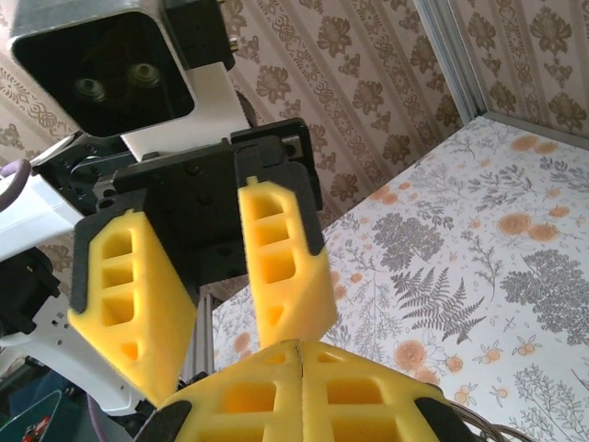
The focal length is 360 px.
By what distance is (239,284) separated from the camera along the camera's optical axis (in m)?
0.856

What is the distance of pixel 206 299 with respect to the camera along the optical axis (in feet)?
2.778

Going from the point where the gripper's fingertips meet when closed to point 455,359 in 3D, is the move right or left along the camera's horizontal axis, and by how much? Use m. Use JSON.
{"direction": "right", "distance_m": 0.188}

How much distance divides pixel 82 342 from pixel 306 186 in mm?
422

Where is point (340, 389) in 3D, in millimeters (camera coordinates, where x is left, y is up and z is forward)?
(-9, -33, 71)

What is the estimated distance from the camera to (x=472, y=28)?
0.634 meters

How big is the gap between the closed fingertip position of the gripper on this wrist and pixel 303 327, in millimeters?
17

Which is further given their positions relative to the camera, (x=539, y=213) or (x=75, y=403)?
(x=75, y=403)

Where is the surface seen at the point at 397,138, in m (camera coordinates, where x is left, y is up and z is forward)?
(-0.218, 0.179, 0.782)

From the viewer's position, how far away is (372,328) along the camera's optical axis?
52.5 cm

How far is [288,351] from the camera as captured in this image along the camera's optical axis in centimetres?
8.3

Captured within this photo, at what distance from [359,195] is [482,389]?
0.504 metres

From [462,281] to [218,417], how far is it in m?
0.500

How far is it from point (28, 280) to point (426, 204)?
585mm

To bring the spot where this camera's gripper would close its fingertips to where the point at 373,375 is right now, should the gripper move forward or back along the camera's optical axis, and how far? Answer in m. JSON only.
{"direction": "back", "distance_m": 0.022}

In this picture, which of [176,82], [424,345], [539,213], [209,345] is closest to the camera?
[176,82]

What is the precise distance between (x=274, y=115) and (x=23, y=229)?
50.7 centimetres

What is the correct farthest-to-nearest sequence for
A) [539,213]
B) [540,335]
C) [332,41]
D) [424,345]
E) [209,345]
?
[209,345] → [332,41] → [539,213] → [424,345] → [540,335]

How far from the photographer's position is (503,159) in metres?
0.605

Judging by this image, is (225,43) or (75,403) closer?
(225,43)

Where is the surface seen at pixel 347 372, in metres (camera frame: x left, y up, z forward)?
(-0.010, -0.031, 0.072)

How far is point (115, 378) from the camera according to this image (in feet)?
1.498

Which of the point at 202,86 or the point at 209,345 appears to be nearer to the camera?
the point at 202,86

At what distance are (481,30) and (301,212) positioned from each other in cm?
67.7

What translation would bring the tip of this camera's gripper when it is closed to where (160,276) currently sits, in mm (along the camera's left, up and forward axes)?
(50, 16, 35)

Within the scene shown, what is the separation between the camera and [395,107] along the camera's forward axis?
0.748m

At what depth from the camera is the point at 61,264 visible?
0.742 m
